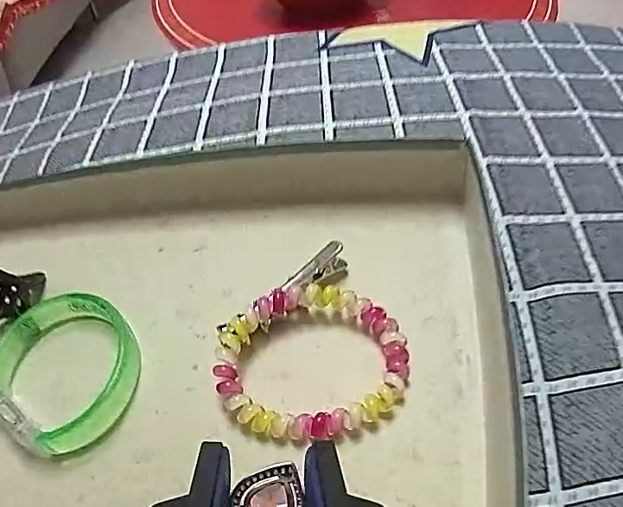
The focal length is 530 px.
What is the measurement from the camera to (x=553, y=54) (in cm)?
33.8

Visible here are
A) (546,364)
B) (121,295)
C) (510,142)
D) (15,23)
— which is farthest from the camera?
(15,23)

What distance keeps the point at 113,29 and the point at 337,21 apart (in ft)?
5.24

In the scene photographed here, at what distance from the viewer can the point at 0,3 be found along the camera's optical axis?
48.04 inches

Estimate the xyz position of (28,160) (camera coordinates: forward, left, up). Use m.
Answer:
(0.345, 0.203, 0.074)

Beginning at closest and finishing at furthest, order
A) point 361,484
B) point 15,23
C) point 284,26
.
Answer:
point 361,484 < point 284,26 < point 15,23

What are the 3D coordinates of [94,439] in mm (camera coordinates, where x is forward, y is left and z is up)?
(190, 86, -73)

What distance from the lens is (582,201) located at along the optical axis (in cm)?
24.5

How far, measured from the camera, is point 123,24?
191.9cm

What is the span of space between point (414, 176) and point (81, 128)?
0.25 metres

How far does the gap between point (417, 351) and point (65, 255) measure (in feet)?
0.62

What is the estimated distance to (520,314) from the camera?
20.8cm

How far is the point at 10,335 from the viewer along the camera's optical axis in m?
0.22

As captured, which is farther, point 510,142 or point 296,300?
point 510,142

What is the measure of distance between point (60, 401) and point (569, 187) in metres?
0.27

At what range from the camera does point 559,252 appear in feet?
0.74

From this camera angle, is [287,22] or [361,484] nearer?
[361,484]

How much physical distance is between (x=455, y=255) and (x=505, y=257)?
23mm

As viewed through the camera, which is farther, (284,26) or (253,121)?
(284,26)

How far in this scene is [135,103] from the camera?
0.37 meters

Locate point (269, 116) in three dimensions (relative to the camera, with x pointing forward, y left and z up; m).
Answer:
(0.322, 0.025, 0.085)

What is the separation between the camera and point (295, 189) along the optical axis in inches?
10.11

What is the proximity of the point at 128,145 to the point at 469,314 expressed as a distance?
237 millimetres
